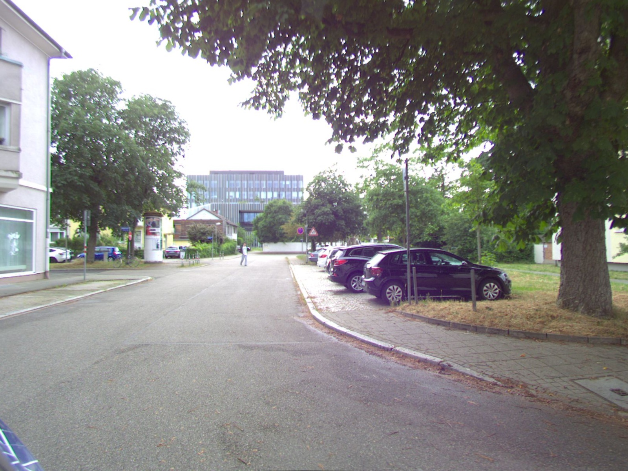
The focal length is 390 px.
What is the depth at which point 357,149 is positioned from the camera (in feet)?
28.3

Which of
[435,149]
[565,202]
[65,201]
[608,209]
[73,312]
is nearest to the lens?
[608,209]

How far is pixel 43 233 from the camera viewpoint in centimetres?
1712

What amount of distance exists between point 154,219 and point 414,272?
27.1 m

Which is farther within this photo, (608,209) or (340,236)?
(340,236)

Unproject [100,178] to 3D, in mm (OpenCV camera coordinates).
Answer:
(-15187, -3932, 27613)

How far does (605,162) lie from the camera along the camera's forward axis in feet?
18.6

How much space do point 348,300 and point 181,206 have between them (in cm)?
2538

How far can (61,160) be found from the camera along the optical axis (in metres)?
25.1

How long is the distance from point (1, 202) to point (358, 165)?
35877mm

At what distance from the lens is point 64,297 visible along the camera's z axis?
12.1m

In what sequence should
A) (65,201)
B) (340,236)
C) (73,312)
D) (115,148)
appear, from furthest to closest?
1. (340,236)
2. (65,201)
3. (115,148)
4. (73,312)

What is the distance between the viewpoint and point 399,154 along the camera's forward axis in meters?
9.64

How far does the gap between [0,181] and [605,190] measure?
55.3 ft

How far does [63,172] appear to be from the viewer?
24.3 m

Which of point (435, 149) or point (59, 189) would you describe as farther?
point (59, 189)

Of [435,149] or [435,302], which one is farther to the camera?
[435,149]

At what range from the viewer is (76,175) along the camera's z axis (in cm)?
2448

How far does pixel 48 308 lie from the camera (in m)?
9.80

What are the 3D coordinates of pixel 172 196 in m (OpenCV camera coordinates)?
(-11.84, -3.23, 32.74)

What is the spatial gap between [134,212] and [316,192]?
1503cm

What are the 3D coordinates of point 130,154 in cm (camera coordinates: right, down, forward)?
(-1216, -525, 2578)

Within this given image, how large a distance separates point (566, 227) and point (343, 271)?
714cm
